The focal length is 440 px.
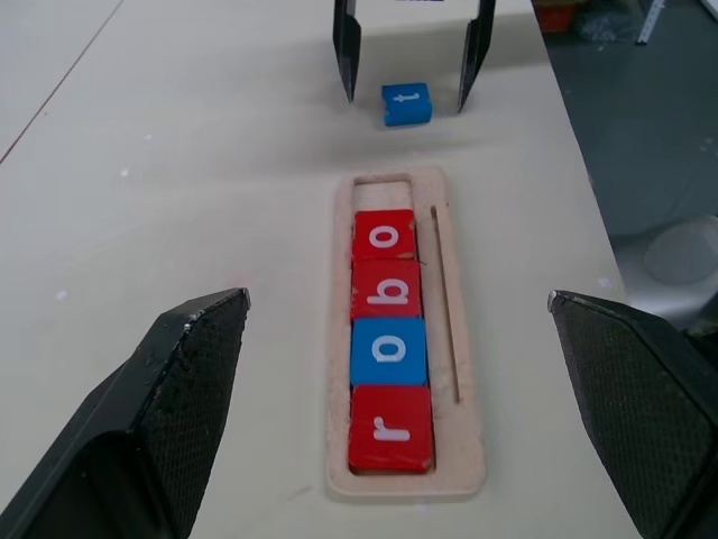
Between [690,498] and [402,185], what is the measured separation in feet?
0.649

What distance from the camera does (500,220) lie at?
223 millimetres

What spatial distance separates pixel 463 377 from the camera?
175 mm

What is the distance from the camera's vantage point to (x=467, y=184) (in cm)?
23.9

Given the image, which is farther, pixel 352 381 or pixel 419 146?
pixel 419 146

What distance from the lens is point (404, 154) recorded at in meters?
0.256

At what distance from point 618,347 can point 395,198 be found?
0.171 metres

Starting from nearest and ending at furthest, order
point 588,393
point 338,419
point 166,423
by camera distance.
point 166,423
point 588,393
point 338,419

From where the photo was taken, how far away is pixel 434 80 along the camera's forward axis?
29.5 centimetres

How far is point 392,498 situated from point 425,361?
0.052m

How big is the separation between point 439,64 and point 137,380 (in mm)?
306

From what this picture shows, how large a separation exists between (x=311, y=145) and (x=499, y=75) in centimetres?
14.0

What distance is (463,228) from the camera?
22.2cm

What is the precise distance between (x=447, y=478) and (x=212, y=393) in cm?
10.8

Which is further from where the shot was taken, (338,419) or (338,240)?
(338,240)

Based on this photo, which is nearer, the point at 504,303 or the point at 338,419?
the point at 338,419

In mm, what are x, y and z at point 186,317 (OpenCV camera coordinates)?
(-29, 7, 73)

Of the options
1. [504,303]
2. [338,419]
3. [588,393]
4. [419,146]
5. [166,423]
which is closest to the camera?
[166,423]

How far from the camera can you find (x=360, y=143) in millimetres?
263

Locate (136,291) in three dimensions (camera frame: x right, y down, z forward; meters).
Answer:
(-0.107, 0.008, 0.209)

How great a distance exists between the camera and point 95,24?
0.377m

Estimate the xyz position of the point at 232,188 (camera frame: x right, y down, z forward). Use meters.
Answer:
(-0.071, -0.049, 0.246)

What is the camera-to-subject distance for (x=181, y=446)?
67 mm
